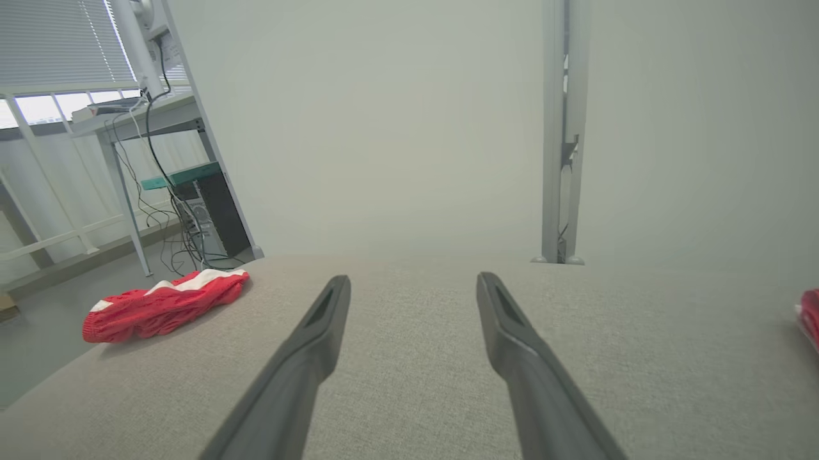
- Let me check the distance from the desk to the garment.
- approx. 47.8 in
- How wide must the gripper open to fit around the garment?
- approx. 2.6 in
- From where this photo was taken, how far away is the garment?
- approx. 15.2 in
